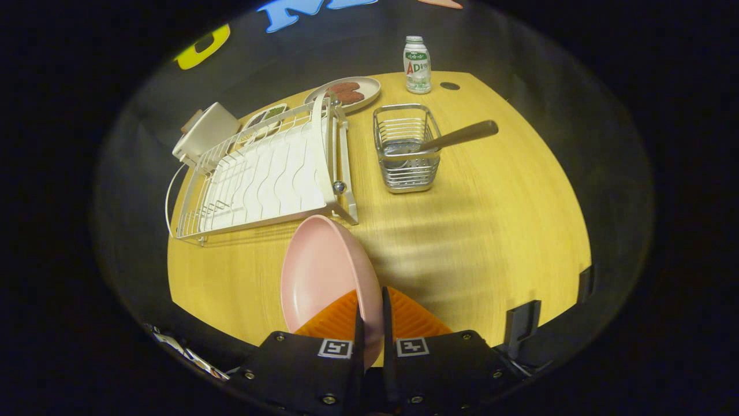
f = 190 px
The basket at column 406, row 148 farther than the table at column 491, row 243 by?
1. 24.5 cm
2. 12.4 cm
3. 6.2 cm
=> 3
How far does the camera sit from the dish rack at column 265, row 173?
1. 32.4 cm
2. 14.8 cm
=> 1
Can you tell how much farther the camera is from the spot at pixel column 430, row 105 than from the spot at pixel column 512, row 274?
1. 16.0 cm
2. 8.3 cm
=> 1
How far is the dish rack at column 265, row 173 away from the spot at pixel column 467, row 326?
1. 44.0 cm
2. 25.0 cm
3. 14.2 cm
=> 1
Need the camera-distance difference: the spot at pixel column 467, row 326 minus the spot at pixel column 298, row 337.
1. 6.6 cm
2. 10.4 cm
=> 2
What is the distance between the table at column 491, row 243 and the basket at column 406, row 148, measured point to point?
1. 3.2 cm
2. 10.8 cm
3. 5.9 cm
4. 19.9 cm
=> 4
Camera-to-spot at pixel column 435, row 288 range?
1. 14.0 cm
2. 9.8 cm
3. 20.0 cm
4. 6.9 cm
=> 3
